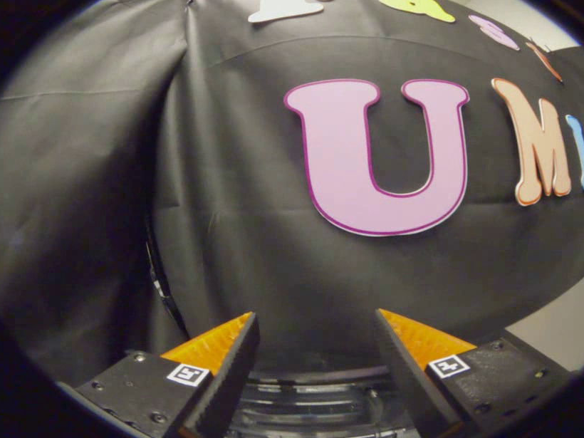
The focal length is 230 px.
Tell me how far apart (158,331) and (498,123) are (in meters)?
0.759

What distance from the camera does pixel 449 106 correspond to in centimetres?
28.3

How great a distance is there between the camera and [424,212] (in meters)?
0.336

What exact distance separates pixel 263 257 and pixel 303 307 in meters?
0.128

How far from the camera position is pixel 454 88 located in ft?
0.886

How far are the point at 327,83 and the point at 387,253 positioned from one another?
1.130ft

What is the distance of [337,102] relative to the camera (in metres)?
0.329

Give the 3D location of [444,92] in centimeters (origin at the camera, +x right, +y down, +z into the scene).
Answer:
(25.3, -25.3, 27.8)

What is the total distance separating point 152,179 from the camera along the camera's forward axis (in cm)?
33.5

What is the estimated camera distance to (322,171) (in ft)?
1.176

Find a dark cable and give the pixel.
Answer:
[159,278]

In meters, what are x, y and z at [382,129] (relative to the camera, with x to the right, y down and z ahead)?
(0.141, -0.165, 0.328)

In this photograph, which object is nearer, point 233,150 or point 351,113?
point 351,113

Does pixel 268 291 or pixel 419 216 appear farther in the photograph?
pixel 268 291

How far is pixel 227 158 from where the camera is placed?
379 mm

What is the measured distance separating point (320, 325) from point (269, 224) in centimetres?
23.6

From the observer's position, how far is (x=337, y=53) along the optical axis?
1.023 feet
